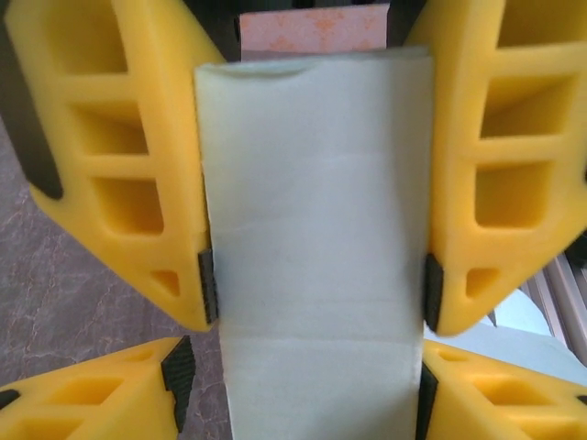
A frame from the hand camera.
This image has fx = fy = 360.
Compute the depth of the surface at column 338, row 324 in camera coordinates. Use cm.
6.9
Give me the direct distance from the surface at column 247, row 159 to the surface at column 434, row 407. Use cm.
5.9
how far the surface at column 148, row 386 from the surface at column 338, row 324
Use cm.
3.8
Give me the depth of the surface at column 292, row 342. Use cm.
7.1
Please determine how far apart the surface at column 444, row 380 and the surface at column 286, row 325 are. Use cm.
3.1
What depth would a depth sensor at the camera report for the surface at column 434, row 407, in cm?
6.9
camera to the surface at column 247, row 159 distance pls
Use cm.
6.1
